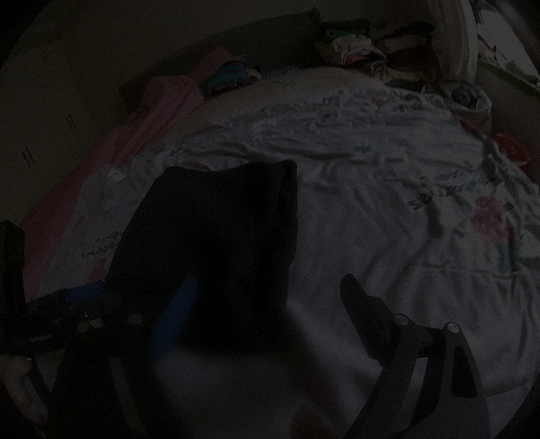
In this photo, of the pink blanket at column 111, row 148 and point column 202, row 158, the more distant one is the pink blanket at column 111, row 148.
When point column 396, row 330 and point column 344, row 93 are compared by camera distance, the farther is point column 344, row 93.
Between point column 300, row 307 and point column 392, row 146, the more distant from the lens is point column 392, row 146.
